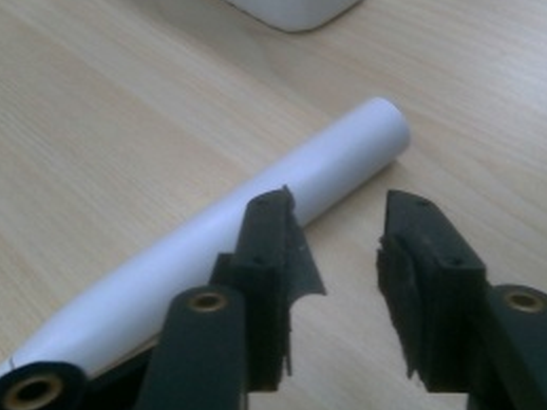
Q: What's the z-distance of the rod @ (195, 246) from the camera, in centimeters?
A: ~15.2 centimeters
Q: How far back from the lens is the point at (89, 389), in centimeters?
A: ~6.3 centimeters
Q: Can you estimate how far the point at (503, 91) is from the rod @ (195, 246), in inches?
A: ~6.1 inches
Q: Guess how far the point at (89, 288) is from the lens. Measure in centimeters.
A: ~15.0 centimeters
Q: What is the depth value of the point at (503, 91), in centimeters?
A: ~20.3 centimeters
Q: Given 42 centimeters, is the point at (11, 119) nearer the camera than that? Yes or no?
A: yes
